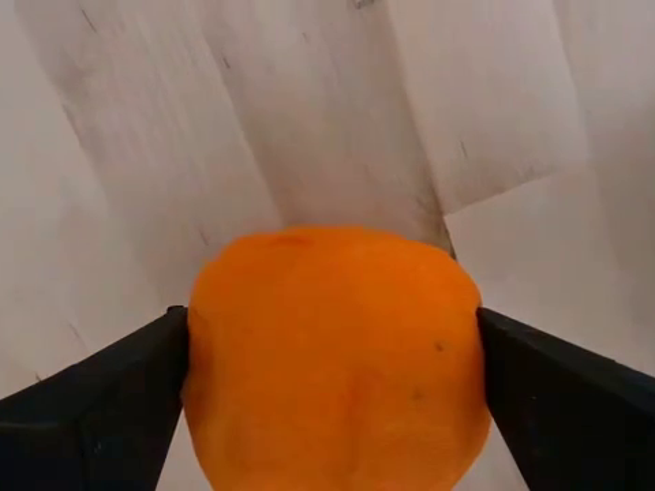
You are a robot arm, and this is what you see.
the surface at (572, 36) distance from lens - 12.0 cm
the surface at (616, 314) depth from viewpoint - 14.0 cm
the surface at (404, 30) depth - 11.6 cm
extra depth of the surface at (547, 68) over the surface at (289, 407) - 3.5 cm
Distance (the surface at (572, 36), the surface at (266, 400)) - 11.9 cm
farther one between the surface at (266, 400) and the surface at (21, 202) - the surface at (21, 202)
